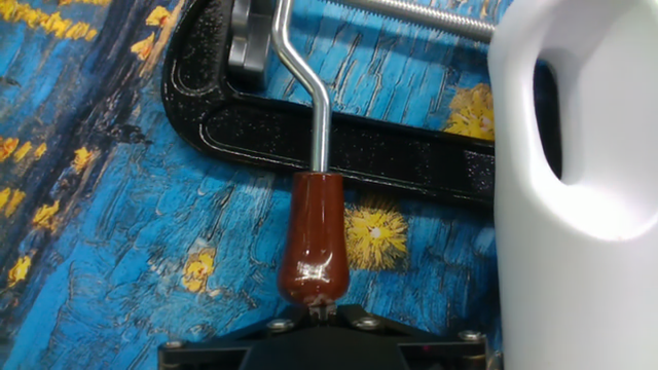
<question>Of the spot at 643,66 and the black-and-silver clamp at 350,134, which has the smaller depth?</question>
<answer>The spot at 643,66</answer>
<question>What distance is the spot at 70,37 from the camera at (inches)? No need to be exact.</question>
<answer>12 inches</answer>
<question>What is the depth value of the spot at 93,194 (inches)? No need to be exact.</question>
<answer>11 inches</answer>
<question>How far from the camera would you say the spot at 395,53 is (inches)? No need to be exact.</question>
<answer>13 inches</answer>
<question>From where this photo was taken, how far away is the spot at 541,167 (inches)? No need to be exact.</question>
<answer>10 inches</answer>
